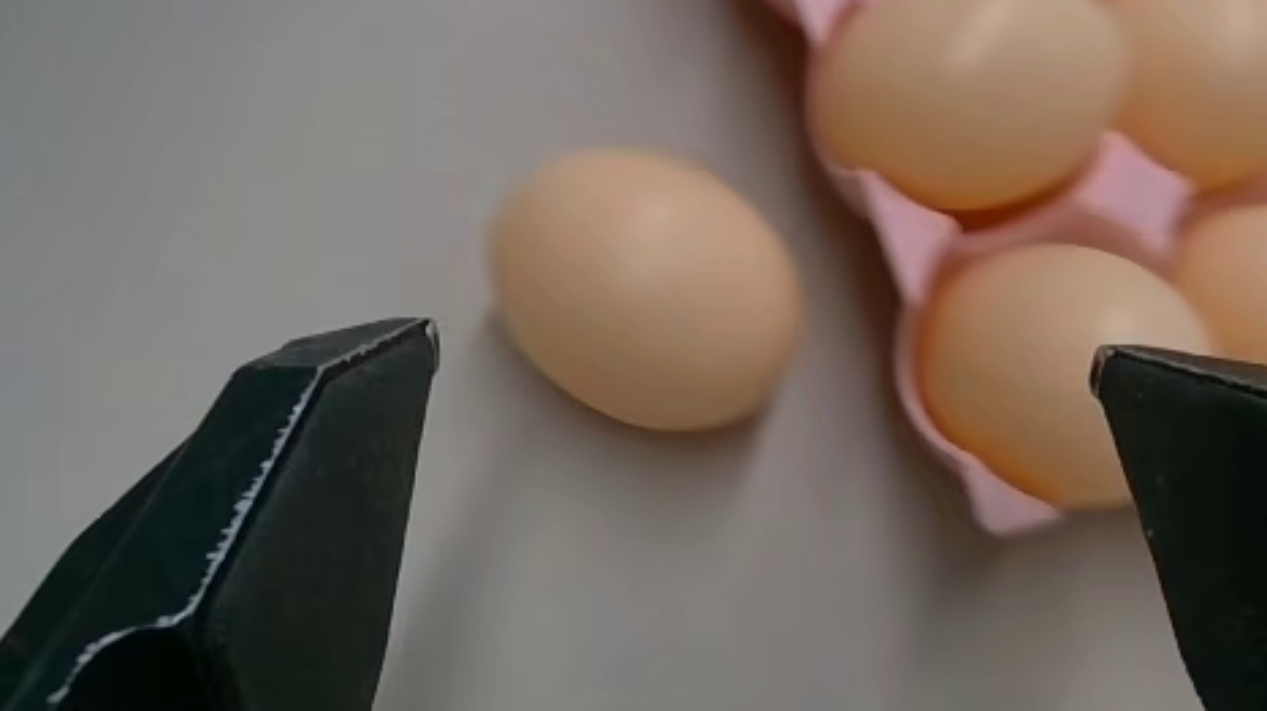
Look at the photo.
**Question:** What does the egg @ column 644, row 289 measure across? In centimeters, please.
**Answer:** 4.9 cm

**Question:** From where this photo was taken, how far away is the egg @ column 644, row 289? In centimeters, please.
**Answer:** 15.1 cm

